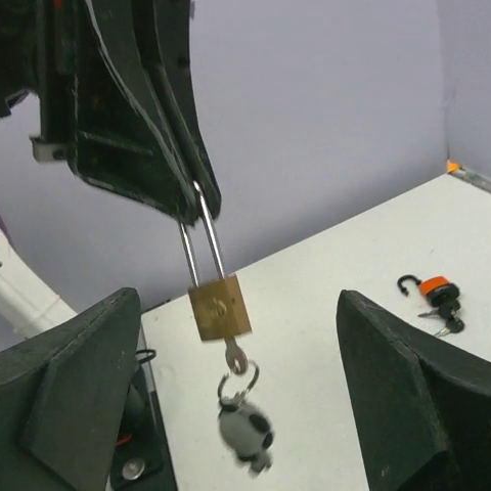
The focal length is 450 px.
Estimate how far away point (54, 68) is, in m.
0.214
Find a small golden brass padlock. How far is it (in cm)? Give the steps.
Position in the image: (215, 297)
Endpoints: (211, 281), (227, 337)
Span in the image = √((227 − 211)² + (337 − 281)²) = 58 px
Physical span ≈ 2.5 cm
Depth = focal length × physical span ÷ span in the image = 450 × 2.5 ÷ 58 = 19.4 cm
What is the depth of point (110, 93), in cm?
21.4
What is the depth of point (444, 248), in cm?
75.9
